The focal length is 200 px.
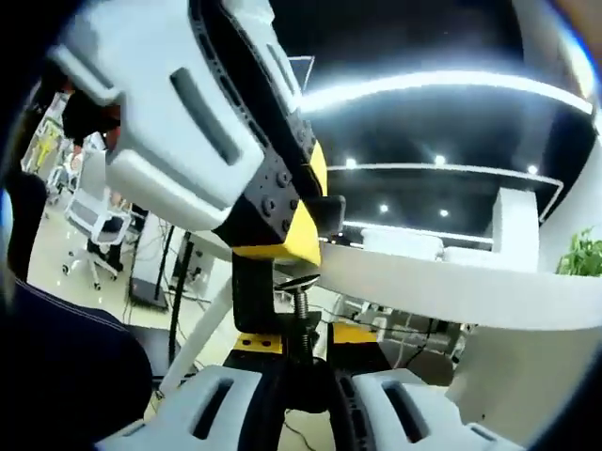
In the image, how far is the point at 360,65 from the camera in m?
1.72

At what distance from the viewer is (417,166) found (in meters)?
2.92

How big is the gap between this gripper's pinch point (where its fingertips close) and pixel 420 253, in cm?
85.6

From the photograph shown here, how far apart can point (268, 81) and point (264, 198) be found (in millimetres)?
45

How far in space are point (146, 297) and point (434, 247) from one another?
2.01 m

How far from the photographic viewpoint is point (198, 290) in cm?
201.4

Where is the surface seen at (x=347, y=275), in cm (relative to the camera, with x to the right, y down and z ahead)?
(2.0, 2.6, 10.1)

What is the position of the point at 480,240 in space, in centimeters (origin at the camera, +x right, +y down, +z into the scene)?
(416.1, 33.4, 353.2)

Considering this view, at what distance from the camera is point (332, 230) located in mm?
111

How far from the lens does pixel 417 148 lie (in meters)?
2.65

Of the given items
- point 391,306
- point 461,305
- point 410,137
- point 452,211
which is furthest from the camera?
point 452,211

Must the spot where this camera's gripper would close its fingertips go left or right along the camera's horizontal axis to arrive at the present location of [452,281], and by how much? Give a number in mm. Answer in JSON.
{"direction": "right", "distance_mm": 51}

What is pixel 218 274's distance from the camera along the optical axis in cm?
205.3

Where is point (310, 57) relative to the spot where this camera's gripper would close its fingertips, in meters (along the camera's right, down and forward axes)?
(-0.009, -0.802, 0.512)

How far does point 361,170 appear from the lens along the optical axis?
11.915 feet

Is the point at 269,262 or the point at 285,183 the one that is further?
the point at 269,262

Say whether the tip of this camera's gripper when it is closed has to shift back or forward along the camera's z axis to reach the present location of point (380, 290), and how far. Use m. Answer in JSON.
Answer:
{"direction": "back", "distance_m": 0.039}

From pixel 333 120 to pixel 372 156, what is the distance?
0.94 meters

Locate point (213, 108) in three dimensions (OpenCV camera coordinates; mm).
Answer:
(-22, -26, 35)

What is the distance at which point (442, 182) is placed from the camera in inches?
115.03

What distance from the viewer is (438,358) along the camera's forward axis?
2.207 feet

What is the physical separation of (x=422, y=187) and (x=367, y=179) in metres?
1.13

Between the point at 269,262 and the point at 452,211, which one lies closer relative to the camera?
the point at 269,262

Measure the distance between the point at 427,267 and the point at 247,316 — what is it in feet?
0.28

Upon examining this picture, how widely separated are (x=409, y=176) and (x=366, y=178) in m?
0.89

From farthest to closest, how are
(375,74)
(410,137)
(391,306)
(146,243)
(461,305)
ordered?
(410,137) > (375,74) > (146,243) > (391,306) > (461,305)

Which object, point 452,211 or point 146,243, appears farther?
point 452,211
